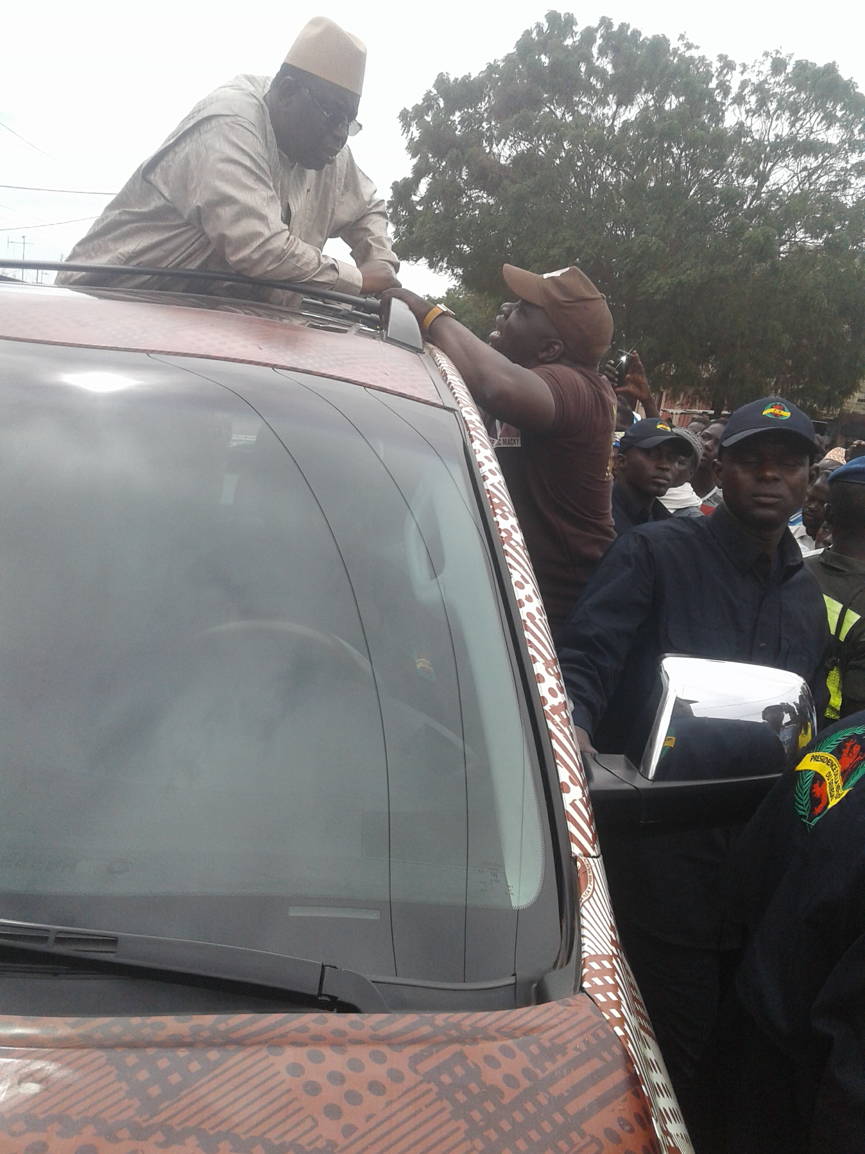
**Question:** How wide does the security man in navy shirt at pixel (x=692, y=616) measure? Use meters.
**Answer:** 0.51 metres.

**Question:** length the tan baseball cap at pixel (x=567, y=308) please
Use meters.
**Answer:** 0.30 metres.

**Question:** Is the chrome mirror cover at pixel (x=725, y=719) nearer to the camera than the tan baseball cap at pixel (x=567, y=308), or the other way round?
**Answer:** The chrome mirror cover.

